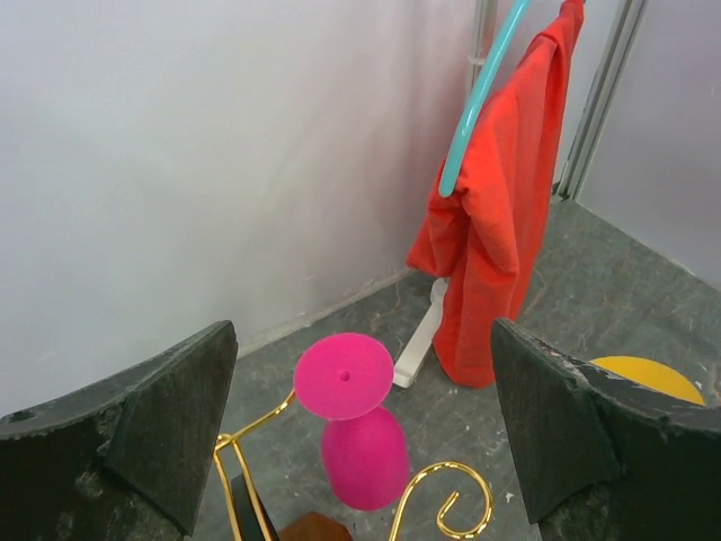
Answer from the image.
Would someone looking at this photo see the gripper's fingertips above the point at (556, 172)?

No.

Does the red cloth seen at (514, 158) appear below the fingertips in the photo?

No.

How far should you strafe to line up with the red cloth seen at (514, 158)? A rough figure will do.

Around 14 cm right.

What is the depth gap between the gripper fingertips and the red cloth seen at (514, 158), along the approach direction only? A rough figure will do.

Estimated 24 cm.

